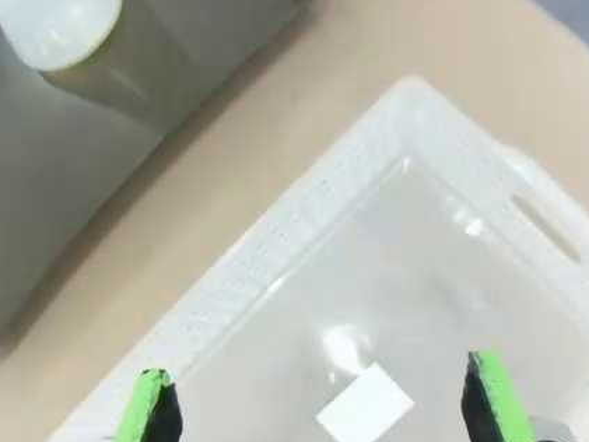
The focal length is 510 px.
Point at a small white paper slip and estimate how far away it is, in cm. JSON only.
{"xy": [372, 404], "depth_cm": 30.0}
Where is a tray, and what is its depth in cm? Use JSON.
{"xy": [426, 245], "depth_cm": 30.7}
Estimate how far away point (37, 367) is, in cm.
33.7
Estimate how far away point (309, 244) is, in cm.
31.5
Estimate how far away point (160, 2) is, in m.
0.36
